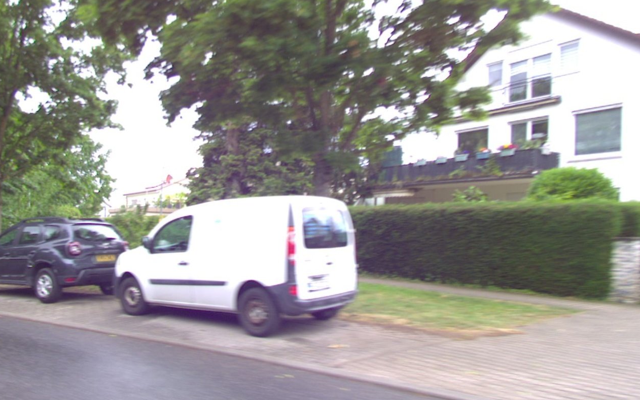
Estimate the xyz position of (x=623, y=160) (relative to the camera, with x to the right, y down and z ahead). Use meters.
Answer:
(10.72, -1.30, 20.04)

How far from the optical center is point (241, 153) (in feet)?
74.9

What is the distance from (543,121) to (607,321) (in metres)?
19.5

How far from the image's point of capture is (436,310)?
8.07 m

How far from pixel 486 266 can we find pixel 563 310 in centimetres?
367

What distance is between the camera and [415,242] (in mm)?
13764

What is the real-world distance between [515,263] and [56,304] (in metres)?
9.73

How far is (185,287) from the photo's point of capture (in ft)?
23.3

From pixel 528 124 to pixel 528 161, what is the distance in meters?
2.86

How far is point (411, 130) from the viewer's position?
12.2 meters

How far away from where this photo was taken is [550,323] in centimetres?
752

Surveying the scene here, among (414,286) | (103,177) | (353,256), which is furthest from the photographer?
(103,177)

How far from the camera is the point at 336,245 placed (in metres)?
6.95

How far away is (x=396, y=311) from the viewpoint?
806 centimetres

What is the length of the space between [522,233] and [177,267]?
26.0 feet

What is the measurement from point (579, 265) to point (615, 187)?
21.8ft

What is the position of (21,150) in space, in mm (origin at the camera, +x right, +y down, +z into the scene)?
(-9790, -1622, 15547)

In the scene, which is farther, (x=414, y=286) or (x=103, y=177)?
(x=103, y=177)

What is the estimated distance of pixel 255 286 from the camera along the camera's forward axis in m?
6.43

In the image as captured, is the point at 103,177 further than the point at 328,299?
Yes

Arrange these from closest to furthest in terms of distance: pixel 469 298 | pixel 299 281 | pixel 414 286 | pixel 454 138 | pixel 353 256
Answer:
pixel 299 281, pixel 353 256, pixel 469 298, pixel 414 286, pixel 454 138

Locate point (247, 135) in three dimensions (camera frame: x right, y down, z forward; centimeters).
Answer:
(-337, -288, 2329)

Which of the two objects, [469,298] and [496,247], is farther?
[496,247]
